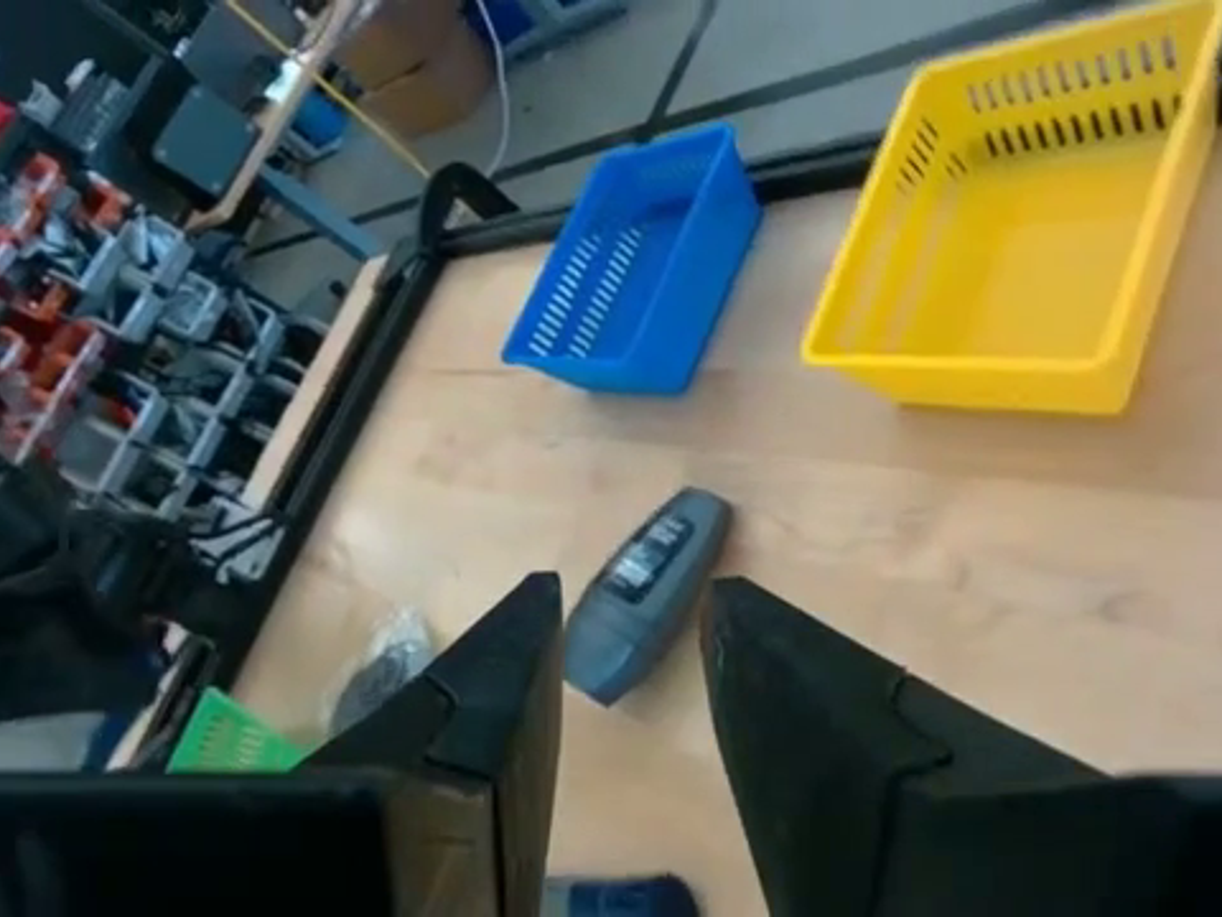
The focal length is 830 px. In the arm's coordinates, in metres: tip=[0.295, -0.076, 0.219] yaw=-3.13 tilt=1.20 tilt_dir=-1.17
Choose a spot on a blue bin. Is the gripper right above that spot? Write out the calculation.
Blue bin: pixel (660, 306)
Spot straight below the gripper: (1136, 883)
Offset right in the picture ≈ -0.095 m
Offset up in the picture ≈ 0.277 m
Picture right, in the arm's axes = (cos(yaw), sin(yaw)) = (cos(-3.13), sin(-3.13)) = (-1.000, -0.012)
Picture up, in the arm's axes = (-sin(yaw), cos(yaw)) = (0.012, -1.000)
Move = offset right × picture right + offset up × picture up = -0.095 × (-1.000, -0.012) + 0.277 × (0.012, -1.000) = (0.098, -0.276) m
New position = tip + move = (0.295, -0.076) + (0.098, -0.276) = (0.393, -0.352) m
Distance to move = √(0.098² + (-0.276)²) = 0.293 m
Lined up (within 0.02 m)? 0.293 ≥ 0.02, so no
